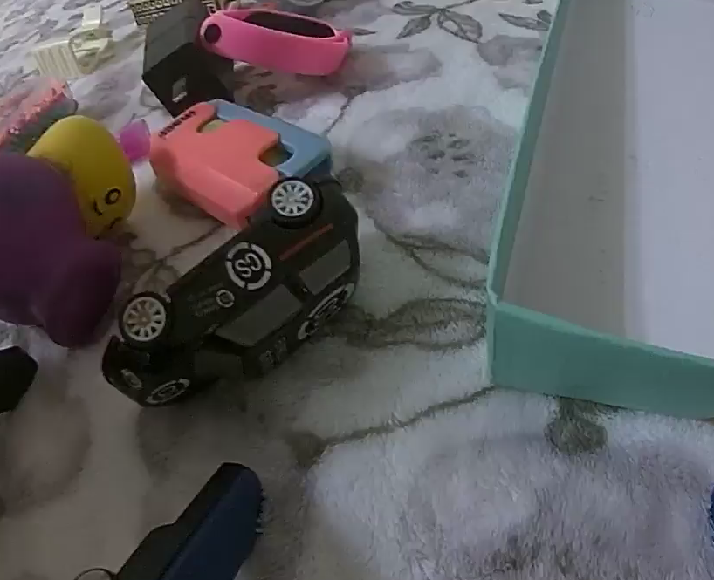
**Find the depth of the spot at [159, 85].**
0.195 m

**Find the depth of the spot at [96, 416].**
0.135 m

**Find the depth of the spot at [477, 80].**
0.202 m

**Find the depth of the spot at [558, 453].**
0.105 m

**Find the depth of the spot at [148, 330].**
0.108 m

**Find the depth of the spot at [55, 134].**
0.156 m

